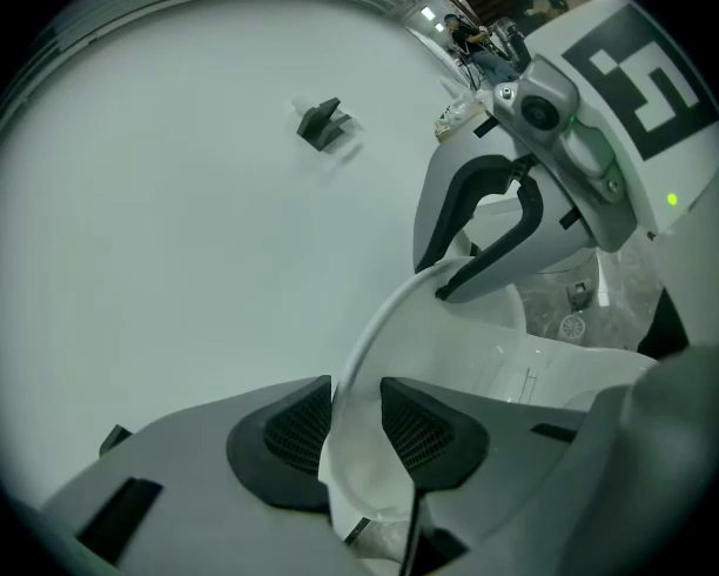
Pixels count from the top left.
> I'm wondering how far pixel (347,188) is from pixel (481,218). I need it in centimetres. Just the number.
55
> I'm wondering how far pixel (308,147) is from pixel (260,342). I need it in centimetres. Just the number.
58
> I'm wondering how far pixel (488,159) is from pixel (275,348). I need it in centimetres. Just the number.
48
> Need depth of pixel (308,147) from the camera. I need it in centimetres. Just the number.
46
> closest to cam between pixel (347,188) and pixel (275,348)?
pixel (275,348)
